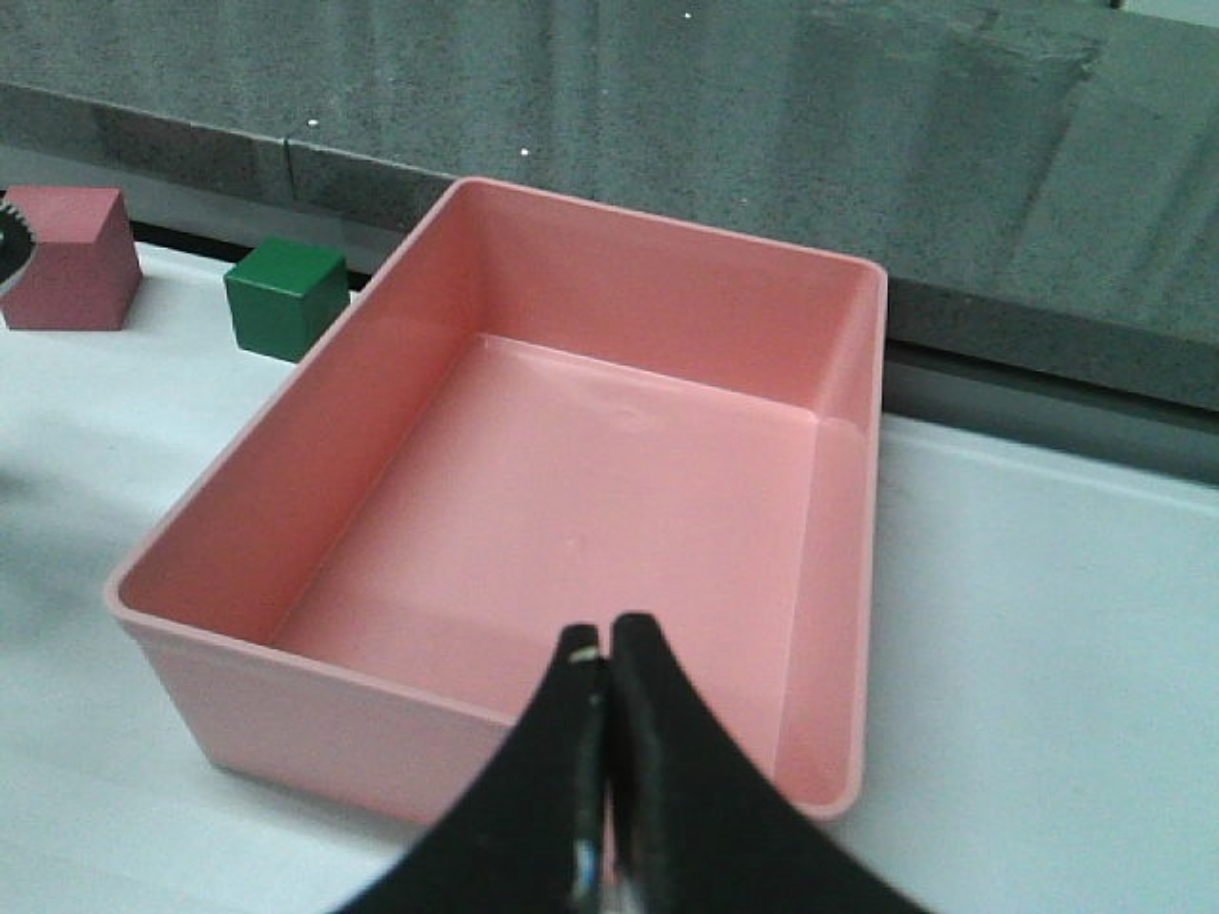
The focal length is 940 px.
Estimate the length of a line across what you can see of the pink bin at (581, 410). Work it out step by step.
Physical size ~ 25.1 cm
Edges: (192, 487), (871, 521)
Size in pixels = sqrt((871 - 192)**2 + (521 - 487)**2) = 680 px
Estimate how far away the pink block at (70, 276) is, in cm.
54.0
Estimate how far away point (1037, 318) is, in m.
0.506
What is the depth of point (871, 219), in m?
0.559
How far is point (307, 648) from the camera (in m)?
0.401
